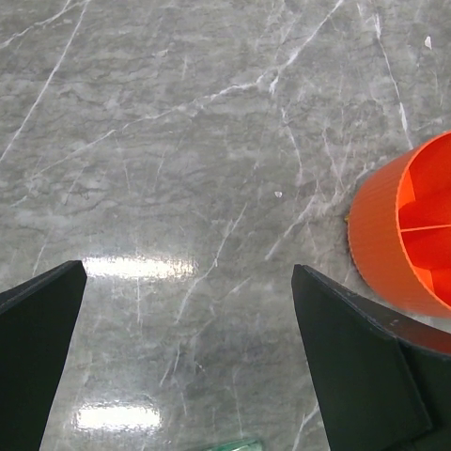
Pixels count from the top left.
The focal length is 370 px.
(1) To line up with the orange organiser seen at (427, 221), should the gripper head left or head right?
Solution: right
(2) Picture the gripper moving 0.05 metres forward the way it points: would its fingertips end up past the orange organiser seen at (427, 221)? True or false?
Solution: false
